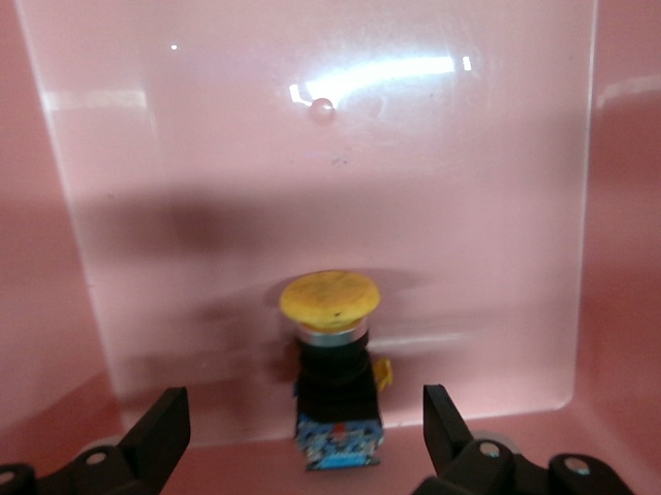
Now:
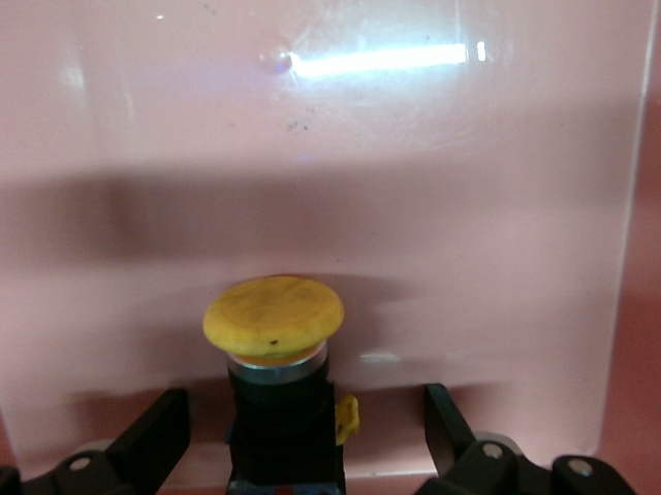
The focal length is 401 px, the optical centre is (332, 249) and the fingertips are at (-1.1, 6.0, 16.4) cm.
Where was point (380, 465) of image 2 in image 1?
[406, 415]
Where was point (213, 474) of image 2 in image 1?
[281, 426]
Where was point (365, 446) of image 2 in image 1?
[395, 398]
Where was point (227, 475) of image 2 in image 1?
[292, 426]
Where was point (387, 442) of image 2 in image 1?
[411, 397]
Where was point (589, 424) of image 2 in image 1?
[563, 378]
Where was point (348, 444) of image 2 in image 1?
[384, 395]
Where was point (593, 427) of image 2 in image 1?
[567, 380]
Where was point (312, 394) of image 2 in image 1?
[358, 354]
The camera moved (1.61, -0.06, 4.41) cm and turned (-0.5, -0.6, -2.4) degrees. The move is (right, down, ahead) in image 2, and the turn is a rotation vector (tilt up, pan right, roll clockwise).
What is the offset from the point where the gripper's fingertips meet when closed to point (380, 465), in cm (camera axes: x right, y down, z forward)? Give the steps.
In image 1: (406, 415)
Lens distortion: small
With the camera's turn undone = (406, 415) rotated by (0.5, 0.6, 2.4) degrees = (403, 414)
Parallax in y = 414 - 465 = -51 px
Pixels from centre = 414 - 249 = 165 px
Depth = (focal length × move down - pixels from centre × move ahead) / parallax = (401 × (-0.06) - 165 × 4.41) / (-51) = (-24.06 - 727.65) / (-51) = -751.71 / (-51) = 14.7 cm
Right of the camera = (x - centre x) × depth / focal length = (380 - 332) × 14.7 / 401 = 1.8 cm
Down from the camera = (y - centre y) × depth / focal length = (465 - 249) × 14.7 / 401 = 7.9 cm
Offset = (right, down, depth) - fingertips = (1.8, 7.9, 14.7) - (-1.1, 6.0, 16.4) = (2.9, 1.9, -1.7) cm
Between the fingers? no
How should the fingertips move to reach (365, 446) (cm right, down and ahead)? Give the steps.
In image 1: (395, 398)
Lens distortion: small
With the camera's turn undone = (395, 398) rotated by (0.5, 0.6, 2.4) degrees = (393, 397)
Parallax in y = 397 - 446 = -49 px
Pixels from centre = 397 - 249 = 148 px
Depth = (focal length × move down - pixels from centre × move ahead) / parallax = (401 × (-0.06) - 148 × 4.41) / (-49) = (-24.06 - 652.68) / (-49) = -676.74 / (-49) = 13.8 cm
Right of the camera = (x - centre x) × depth / focal length = (365 - 332) × 13.8 / 401 = 1.1 cm
Down from the camera = (y - centre y) × depth / focal length = (446 - 249) × 13.8 / 401 = 6.8 cm
Offset = (right, down, depth) - fingertips = (1.1, 6.8, 13.8) - (-1.1, 6.0, 16.4) = (2.2, 0.8, -2.6) cm
Between the fingers? maybe
